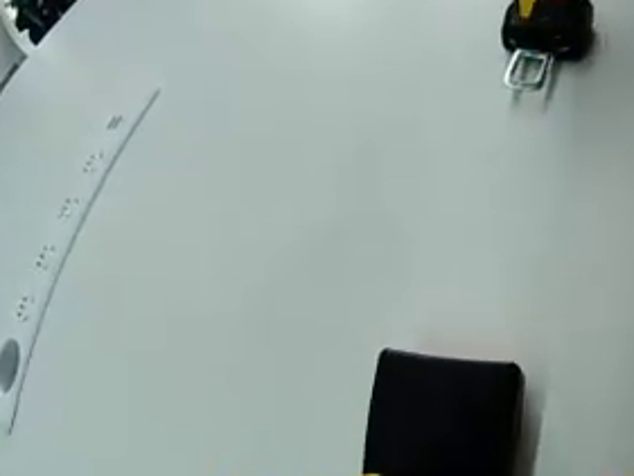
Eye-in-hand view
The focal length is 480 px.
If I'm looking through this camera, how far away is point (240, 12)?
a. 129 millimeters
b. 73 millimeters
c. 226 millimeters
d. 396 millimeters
d.
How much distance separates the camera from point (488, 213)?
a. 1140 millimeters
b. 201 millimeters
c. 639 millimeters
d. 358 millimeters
b.
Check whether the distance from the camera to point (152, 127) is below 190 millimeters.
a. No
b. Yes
a.
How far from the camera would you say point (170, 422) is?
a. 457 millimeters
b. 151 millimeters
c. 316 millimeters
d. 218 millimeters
d.
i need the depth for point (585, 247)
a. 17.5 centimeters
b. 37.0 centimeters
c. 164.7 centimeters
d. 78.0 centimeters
a.
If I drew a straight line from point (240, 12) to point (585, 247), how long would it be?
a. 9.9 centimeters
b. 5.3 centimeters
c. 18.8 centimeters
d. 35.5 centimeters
d.
